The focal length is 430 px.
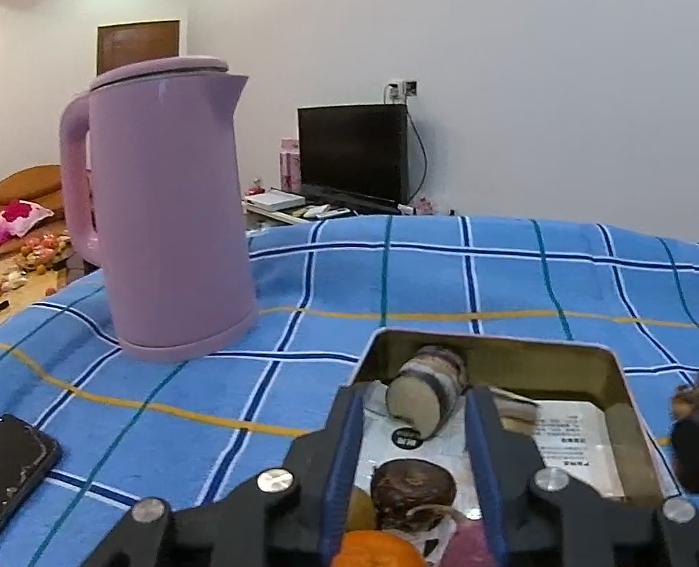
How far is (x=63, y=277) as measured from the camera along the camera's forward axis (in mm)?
1466

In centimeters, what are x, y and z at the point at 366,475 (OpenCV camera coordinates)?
(0.7, 9.7, 20.2)

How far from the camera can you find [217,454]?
0.222 metres

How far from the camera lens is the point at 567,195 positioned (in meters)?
1.345

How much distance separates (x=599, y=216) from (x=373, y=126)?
1036 millimetres

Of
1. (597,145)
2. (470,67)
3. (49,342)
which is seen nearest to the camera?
(49,342)

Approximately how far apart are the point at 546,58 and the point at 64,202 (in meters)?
1.497

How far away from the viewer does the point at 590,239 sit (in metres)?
0.393

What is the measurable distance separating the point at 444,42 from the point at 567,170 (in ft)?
2.471

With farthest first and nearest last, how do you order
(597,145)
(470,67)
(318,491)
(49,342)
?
(470,67), (597,145), (49,342), (318,491)

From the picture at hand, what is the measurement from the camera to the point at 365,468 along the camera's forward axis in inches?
8.18

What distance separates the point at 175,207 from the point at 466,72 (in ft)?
5.146

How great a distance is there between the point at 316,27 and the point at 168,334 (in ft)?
7.660

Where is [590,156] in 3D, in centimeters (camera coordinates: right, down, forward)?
(80.1, -43.9, 123.8)

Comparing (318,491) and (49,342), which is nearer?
(318,491)

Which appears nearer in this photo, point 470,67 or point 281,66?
point 470,67

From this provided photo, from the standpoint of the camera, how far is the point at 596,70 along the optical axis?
112.0 centimetres

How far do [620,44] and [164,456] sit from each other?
1535mm

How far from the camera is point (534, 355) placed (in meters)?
0.237

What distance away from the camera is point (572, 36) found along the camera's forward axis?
1.140 metres

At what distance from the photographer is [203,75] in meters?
0.269

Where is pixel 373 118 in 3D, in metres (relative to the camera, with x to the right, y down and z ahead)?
(0.093, -0.729, 1.793)
